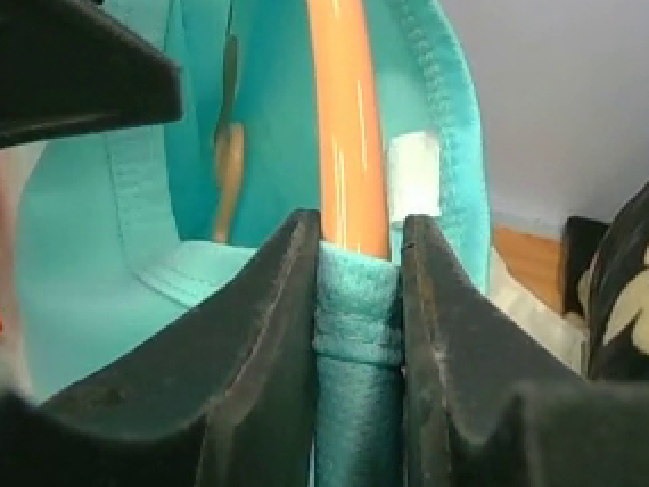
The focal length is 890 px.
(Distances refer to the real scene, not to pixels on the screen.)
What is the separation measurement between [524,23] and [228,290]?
638 millimetres

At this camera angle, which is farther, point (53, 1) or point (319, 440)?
point (53, 1)

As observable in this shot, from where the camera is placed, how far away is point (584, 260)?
737 millimetres

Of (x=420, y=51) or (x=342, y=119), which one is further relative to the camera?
(x=420, y=51)

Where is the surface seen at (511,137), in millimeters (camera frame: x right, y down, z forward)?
(166, -94, 770)

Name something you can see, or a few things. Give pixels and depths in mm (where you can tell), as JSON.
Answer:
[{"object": "orange hanger", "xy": [335, 35]}, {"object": "teal t-shirt", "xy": [135, 194], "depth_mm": 204}]

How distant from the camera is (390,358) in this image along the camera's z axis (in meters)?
0.125

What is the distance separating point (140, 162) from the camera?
0.204 metres

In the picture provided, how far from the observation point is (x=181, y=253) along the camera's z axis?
202 millimetres

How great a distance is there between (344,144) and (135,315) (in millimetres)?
80

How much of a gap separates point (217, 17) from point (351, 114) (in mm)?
89

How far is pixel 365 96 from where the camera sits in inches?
5.69

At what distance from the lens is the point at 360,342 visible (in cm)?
12.5

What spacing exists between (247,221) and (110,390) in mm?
153

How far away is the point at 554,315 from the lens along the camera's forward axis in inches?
26.50

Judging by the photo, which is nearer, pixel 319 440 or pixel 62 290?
pixel 319 440

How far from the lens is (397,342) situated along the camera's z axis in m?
0.126

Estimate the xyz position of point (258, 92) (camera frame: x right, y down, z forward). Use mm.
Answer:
(-17, -40, 230)
